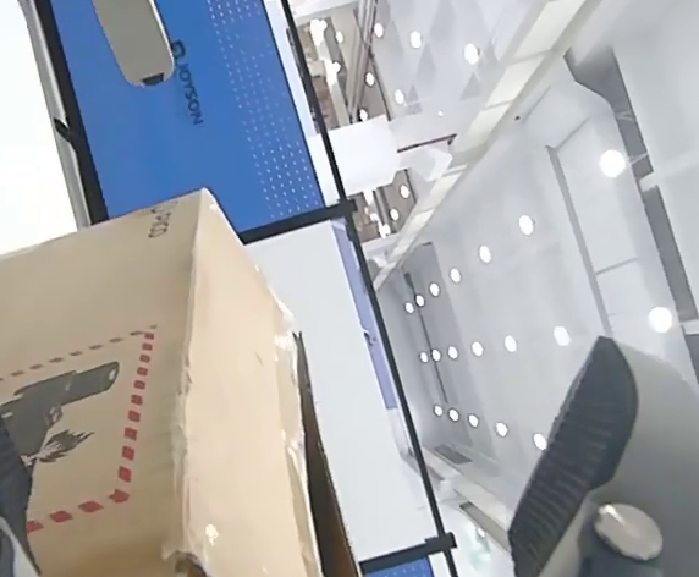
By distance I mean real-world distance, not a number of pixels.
how far away is pixel (452,289) from pixel (434,369)
~1.0 meters.
Tell me how far into the scene pixel (385,212) sits, measured from the camera.
~7.0 meters.
Let me know the depth of pixel (438,339).
~7.4 meters.
Give me the depth of pixel (452,289).
~7.4 meters.
Please determine whether pixel (221,53) is closer to the camera than pixel (152,422). True or false?
False.
From this vantage point, how far off is pixel (403,318)?
~7.4 meters.
I'd like the distance from the camera to pixel (434,369).
~7.4 meters.
